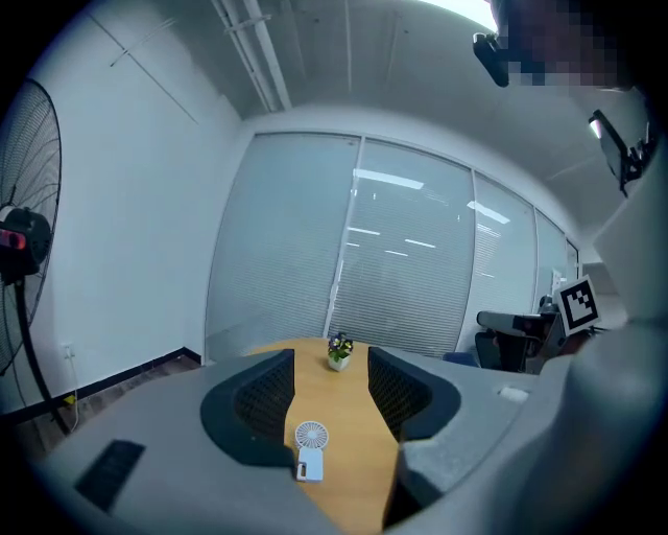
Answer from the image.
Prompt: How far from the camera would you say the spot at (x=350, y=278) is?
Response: ~1.16 meters

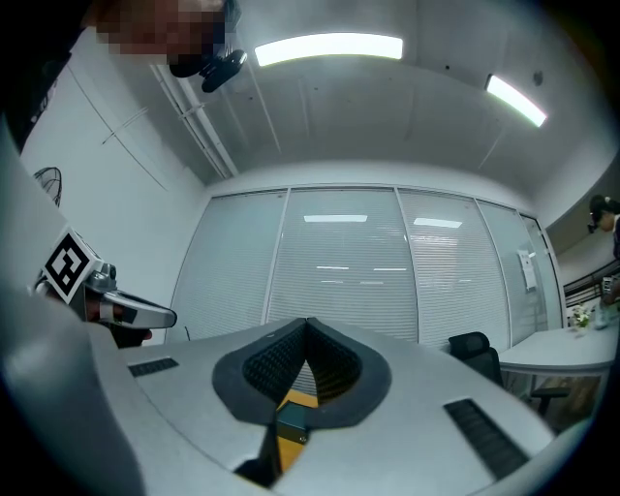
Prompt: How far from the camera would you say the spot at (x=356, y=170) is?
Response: ~1.58 meters

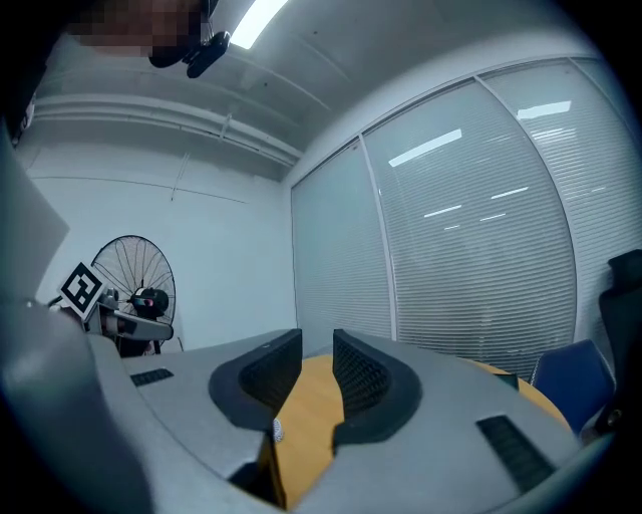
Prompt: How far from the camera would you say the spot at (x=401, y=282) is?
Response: ~0.90 meters

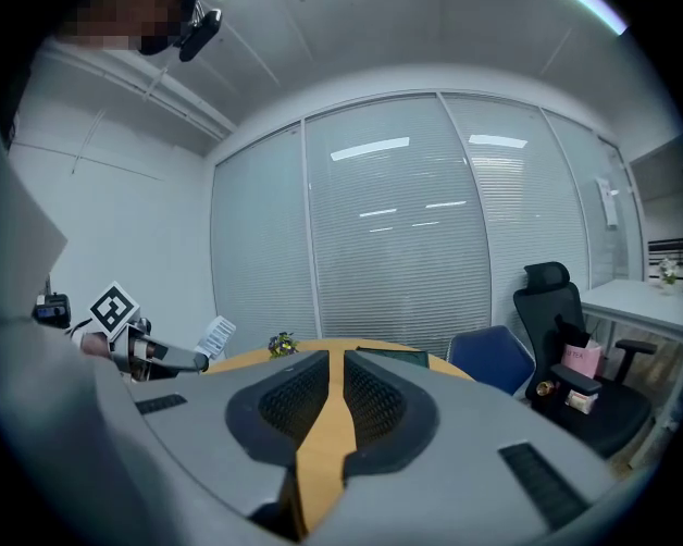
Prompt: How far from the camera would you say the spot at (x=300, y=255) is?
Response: ~1.11 meters

